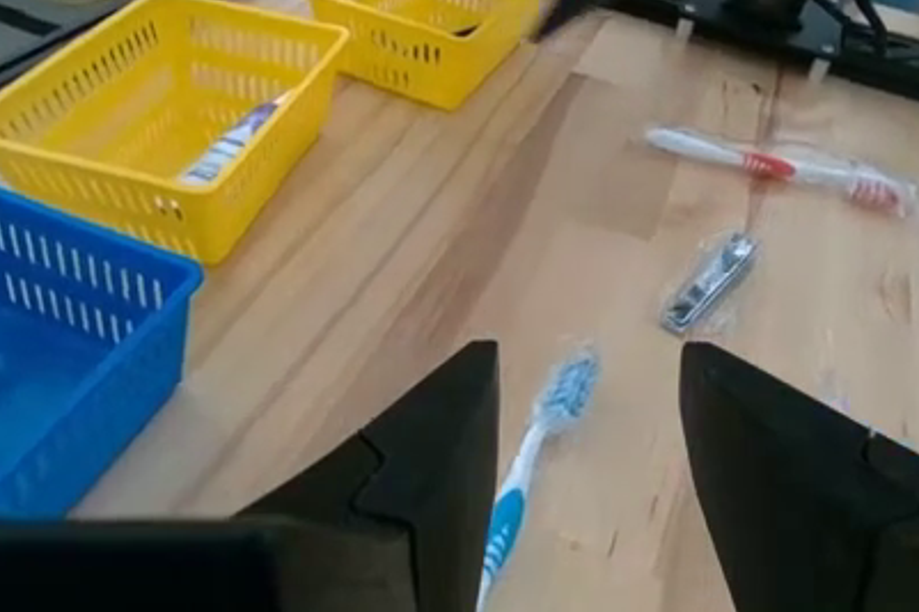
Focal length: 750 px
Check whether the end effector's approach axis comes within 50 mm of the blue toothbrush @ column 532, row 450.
No.

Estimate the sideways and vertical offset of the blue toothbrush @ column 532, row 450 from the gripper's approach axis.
Left 8 mm, down 114 mm.

